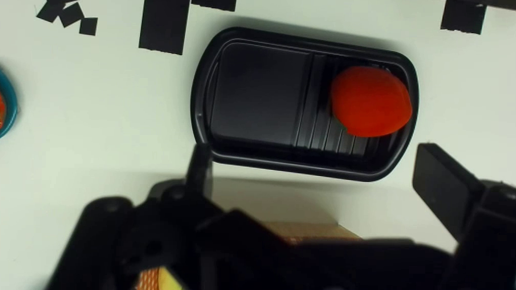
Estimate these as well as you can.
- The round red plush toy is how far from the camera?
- 0.382 m
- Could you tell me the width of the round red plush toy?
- 0.079 m
